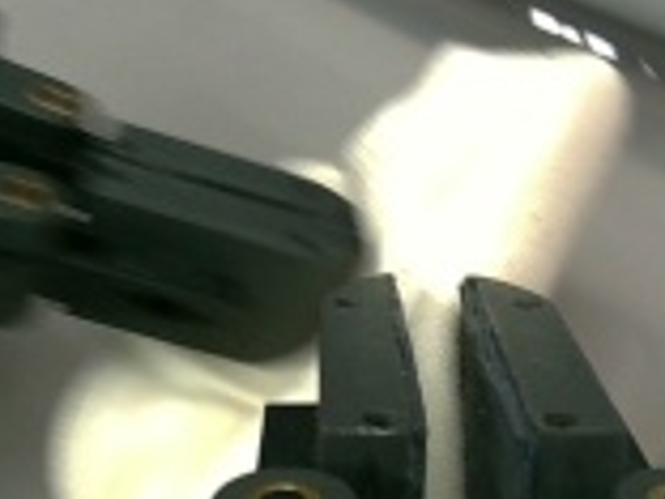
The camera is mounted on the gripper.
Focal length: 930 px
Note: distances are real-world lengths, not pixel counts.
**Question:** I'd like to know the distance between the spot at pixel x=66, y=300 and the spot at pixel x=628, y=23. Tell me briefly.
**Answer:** Just about 4.7 inches.

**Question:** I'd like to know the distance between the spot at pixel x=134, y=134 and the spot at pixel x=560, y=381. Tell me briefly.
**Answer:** Just about 2.7 inches.

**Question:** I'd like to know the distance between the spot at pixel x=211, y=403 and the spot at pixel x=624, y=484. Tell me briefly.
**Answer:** Just about 2.9 inches.

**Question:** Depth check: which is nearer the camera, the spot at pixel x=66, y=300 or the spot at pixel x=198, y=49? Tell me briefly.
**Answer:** The spot at pixel x=66, y=300, it seems.

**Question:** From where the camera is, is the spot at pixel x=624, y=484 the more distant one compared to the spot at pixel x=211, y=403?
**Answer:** Nope

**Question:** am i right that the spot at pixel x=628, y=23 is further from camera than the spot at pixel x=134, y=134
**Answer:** Yep

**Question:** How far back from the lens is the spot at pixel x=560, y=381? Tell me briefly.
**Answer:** Its depth is about 3.0 inches.

